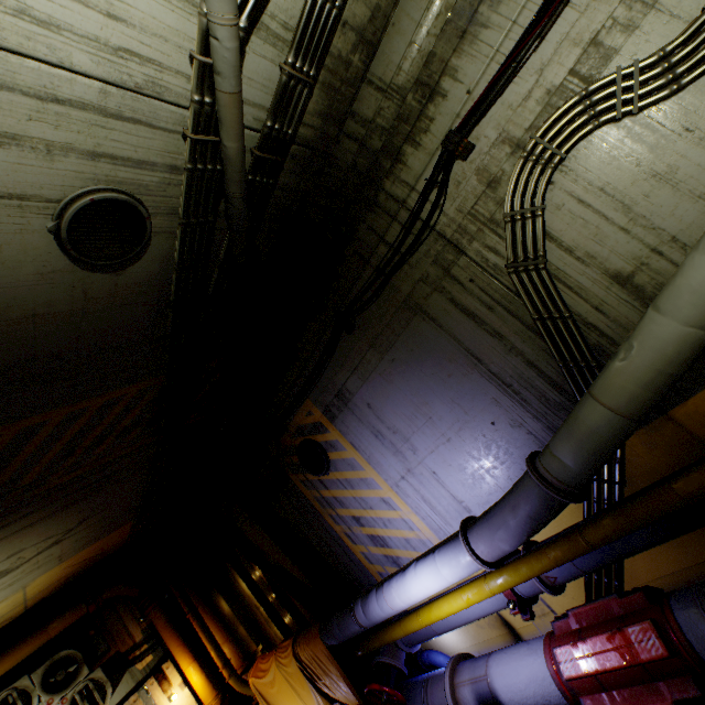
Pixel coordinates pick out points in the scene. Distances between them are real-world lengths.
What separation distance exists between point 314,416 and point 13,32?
236 inches

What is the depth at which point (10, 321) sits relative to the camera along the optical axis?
11.1 feet

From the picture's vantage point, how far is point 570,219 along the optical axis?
13.0 feet

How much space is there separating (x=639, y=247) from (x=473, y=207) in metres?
1.83

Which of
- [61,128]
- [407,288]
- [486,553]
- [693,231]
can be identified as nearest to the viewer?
[61,128]

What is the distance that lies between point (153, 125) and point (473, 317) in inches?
162

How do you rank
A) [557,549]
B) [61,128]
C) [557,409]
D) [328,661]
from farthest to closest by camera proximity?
[328,661], [557,409], [557,549], [61,128]

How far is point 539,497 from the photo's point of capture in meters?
3.73

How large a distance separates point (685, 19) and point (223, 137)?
170 inches

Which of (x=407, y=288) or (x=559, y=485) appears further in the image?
(x=407, y=288)

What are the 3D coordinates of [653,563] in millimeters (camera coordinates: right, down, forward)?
(3753, 2628, 4391)

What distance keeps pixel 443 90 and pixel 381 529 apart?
709 cm

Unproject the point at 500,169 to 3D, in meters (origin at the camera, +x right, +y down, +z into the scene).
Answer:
(1.77, -2.19, 4.21)

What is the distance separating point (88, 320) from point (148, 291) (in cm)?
70

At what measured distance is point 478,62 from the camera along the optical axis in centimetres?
406

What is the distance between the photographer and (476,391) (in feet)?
16.6

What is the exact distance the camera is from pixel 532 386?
183 inches

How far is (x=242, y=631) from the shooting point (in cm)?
972

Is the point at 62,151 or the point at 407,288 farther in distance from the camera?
the point at 407,288

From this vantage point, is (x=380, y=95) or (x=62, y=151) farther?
(x=380, y=95)

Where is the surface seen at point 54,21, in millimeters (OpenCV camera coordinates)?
(-1909, -2120, 2258)

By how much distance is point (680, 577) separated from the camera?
4258 mm

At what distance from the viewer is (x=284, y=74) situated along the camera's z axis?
3.51m
